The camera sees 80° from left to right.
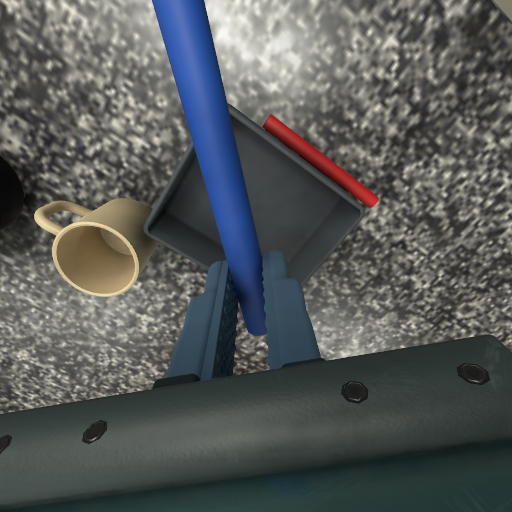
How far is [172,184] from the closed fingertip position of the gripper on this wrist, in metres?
0.178

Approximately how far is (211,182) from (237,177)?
0.010m

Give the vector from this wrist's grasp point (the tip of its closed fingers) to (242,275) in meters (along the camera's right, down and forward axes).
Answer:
(-0.003, 0.000, -0.017)

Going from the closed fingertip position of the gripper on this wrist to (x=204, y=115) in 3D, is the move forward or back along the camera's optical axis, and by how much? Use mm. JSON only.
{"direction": "back", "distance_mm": 48}

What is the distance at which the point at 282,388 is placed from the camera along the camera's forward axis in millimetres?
59

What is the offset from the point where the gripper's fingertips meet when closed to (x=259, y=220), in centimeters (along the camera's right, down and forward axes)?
(0.7, -5.3, 23.0)

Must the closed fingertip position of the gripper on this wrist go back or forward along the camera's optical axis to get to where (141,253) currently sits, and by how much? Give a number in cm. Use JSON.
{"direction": "forward", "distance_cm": 16.2}

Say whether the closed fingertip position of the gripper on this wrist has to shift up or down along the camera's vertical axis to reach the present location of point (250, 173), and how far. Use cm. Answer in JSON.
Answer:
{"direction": "up", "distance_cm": 10.5}

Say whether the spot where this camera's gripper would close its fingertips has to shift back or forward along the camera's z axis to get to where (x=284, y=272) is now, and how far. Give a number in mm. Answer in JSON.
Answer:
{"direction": "back", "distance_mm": 26}

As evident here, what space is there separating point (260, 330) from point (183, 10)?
12.7cm

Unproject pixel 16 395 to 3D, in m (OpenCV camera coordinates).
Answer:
(-0.408, 0.237, 0.519)

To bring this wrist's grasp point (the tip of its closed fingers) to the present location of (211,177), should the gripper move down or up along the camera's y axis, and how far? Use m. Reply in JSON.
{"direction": "up", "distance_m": 0.038}

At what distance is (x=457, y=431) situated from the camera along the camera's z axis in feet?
0.151

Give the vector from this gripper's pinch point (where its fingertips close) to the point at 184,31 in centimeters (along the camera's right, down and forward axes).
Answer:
(-1.9, -7.8, -5.9)

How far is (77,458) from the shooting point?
0.055 metres

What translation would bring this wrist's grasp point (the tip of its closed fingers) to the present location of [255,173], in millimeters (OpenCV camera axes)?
(2, -105, 204)

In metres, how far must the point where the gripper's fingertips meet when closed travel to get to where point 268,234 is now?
0.242

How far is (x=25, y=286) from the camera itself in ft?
1.398

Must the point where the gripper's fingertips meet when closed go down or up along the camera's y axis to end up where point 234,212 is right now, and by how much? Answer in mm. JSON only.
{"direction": "up", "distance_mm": 26}
